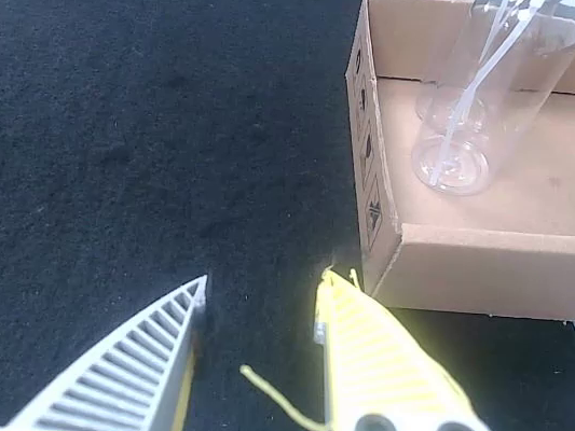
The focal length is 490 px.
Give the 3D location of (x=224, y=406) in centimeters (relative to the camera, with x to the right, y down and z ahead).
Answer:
(-2.2, 6.8, 17.7)

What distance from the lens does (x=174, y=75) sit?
262mm

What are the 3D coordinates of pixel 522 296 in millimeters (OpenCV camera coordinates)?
(89, 31, 193)

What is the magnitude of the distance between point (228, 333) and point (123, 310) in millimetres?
41

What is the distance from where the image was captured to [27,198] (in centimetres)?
20.8

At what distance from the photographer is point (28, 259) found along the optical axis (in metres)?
0.194

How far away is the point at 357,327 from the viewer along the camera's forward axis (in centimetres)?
11.2

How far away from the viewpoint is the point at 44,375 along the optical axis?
6.79 inches

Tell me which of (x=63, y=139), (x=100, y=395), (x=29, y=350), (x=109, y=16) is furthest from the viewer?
(x=109, y=16)

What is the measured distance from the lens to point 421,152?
0.813 ft

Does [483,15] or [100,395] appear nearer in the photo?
[100,395]

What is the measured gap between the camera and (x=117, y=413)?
80 mm

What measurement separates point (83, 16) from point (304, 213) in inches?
7.20

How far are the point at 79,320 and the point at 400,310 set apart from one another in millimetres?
126

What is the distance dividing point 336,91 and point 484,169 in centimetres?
8.7

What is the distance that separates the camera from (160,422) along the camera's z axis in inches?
3.34

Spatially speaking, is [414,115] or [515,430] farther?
[414,115]

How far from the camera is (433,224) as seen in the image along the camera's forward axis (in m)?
0.230

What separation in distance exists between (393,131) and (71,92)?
0.169 m

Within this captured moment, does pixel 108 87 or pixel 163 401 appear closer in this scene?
pixel 163 401

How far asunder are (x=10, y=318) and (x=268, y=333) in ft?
0.318

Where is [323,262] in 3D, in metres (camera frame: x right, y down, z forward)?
(0.015, 0.020, 0.211)

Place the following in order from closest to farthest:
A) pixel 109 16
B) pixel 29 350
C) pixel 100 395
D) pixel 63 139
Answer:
pixel 100 395
pixel 29 350
pixel 63 139
pixel 109 16
